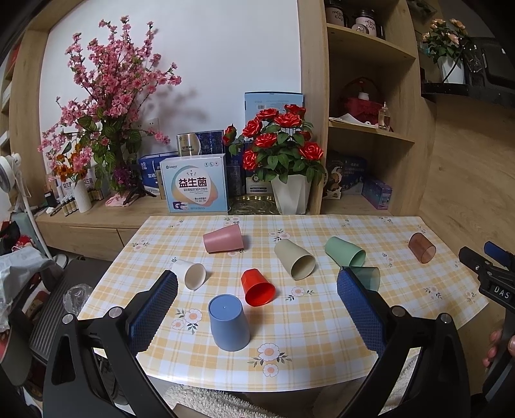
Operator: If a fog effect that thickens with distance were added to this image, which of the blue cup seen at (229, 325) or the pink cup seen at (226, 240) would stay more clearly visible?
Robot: The blue cup
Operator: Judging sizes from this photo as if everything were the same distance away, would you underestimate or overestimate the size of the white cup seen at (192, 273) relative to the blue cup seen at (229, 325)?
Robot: Underestimate
